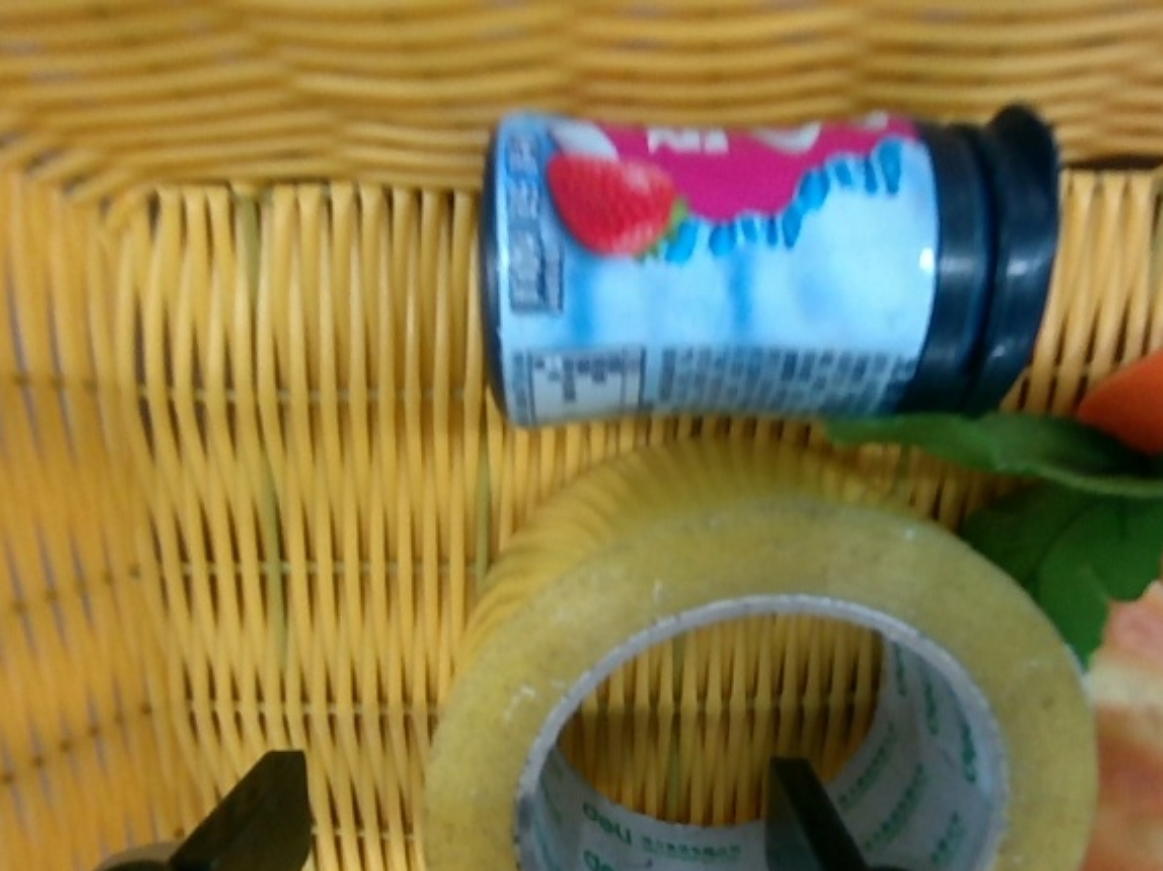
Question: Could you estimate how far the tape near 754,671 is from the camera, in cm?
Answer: 17.8 cm

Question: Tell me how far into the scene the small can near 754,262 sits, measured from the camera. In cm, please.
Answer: 10.9 cm

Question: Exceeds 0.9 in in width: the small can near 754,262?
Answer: yes

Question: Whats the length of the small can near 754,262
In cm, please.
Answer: 8.1 cm

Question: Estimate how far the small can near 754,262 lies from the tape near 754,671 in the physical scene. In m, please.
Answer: 0.102 m

